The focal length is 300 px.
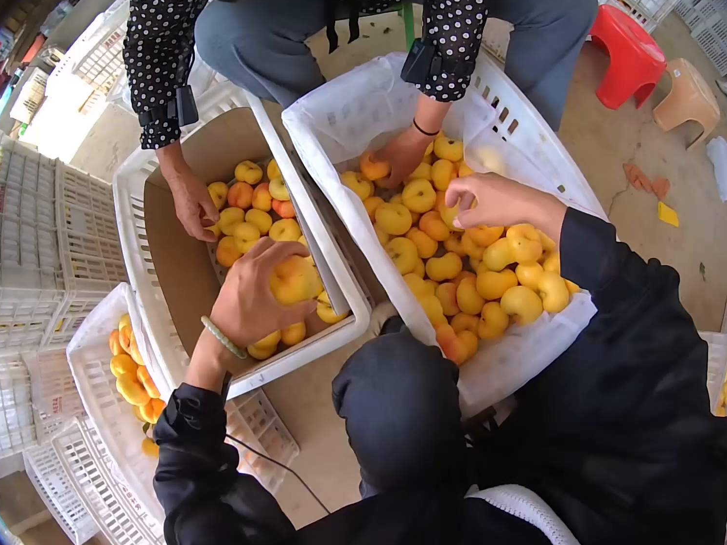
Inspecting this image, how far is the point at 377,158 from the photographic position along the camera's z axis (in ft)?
1.829

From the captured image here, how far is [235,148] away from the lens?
2.215 ft

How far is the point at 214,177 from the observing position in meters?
0.690

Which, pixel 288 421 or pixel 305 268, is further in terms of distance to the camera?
pixel 288 421

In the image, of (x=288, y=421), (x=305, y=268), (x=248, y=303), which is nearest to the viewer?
(x=248, y=303)

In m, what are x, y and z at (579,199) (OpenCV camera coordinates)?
(0.331, -0.119, 0.363)

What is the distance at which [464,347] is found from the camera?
0.448m

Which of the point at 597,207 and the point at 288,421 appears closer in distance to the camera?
the point at 597,207

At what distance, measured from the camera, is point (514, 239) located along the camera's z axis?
453 millimetres

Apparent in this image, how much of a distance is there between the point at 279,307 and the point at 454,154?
1.626 feet

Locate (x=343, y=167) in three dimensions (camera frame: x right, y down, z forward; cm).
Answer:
(-4.5, -23.0, 62.5)

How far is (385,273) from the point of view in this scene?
36.6cm

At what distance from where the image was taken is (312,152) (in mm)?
381

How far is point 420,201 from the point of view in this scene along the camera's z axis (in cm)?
59.3

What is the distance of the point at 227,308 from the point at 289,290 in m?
0.066

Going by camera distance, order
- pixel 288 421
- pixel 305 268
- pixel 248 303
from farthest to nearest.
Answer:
1. pixel 288 421
2. pixel 305 268
3. pixel 248 303

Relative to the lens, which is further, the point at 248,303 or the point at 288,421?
the point at 288,421

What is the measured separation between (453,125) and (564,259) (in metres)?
0.494

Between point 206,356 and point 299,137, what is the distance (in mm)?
308

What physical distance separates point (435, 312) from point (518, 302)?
5.60 inches

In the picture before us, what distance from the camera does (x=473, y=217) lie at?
31.3cm

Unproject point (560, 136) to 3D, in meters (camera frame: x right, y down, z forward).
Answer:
(0.563, -0.405, 0.658)

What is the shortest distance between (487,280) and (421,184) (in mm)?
236
